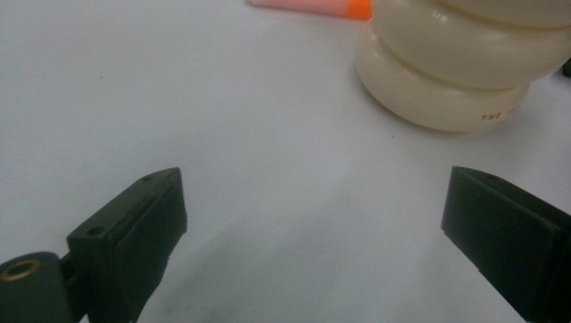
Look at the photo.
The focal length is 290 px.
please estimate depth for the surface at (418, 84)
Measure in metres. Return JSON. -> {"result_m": 0.149}
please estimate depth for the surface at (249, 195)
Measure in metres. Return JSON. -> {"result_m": 0.138}
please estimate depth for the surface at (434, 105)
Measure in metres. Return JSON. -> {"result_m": 0.151}
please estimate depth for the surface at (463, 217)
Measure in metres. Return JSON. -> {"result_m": 0.084}
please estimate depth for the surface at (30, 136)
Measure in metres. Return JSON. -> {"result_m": 0.144}
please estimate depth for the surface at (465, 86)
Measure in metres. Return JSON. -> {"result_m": 0.142}
